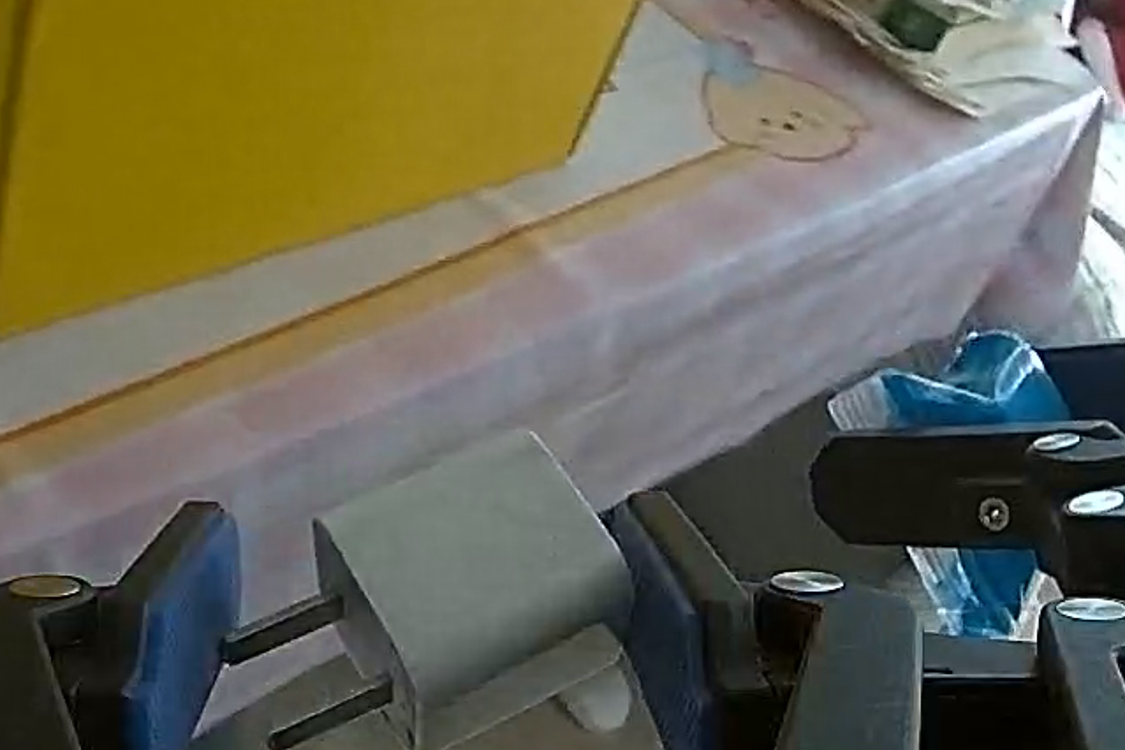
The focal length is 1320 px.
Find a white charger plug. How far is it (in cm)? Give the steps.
Location: (486, 588)
Edges: (372, 491), (485, 729)
Apparent size = √((485 − 372)² + (729 − 491)²) = 263 px
Actual size ≈ 2.8 cm
Distance from the camera = focal length × actual size ÷ apparent size = 1320 × 2.8 ÷ 263 = 14.1 cm
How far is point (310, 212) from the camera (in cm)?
40.1
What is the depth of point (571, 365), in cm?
43.6
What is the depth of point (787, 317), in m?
0.56
